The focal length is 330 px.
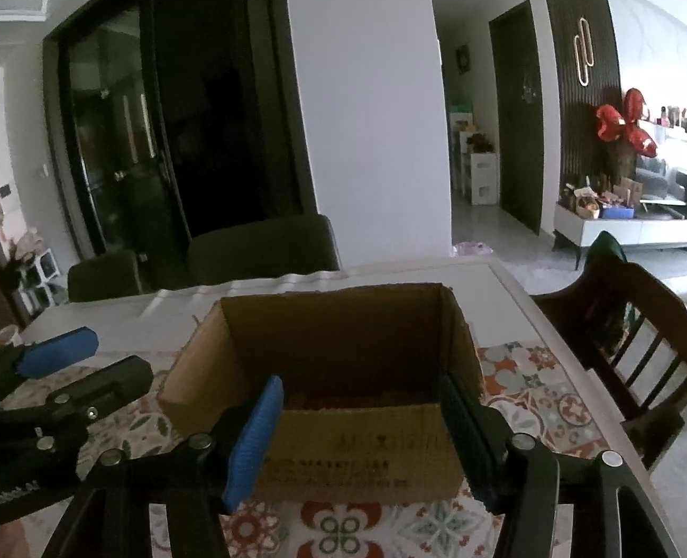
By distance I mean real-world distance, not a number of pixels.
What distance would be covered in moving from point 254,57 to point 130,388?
1.612 m

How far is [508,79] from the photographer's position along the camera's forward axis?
95.93 inches

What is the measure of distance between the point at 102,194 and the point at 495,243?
2.868 m

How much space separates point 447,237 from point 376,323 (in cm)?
126.0

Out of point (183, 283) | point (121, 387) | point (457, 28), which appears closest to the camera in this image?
point (121, 387)

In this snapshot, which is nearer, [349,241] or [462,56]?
[349,241]

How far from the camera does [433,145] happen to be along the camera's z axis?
49.87 inches

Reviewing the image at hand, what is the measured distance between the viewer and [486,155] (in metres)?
3.055

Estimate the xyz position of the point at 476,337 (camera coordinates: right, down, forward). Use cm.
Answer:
(19.0, 8.4, 43.6)

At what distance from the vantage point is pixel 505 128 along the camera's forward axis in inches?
108.99

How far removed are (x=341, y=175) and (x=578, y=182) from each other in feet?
6.230

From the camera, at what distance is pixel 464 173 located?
3.366m

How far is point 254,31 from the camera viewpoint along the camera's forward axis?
46.48 inches

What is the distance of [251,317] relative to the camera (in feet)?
1.069

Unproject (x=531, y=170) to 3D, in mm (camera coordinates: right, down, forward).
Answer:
(1646, -984, 2431)

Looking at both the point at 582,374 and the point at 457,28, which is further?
the point at 457,28

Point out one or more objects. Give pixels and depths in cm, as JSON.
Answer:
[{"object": "table", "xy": [497, 308], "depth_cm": 48.7}]

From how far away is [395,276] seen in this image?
63.7 cm
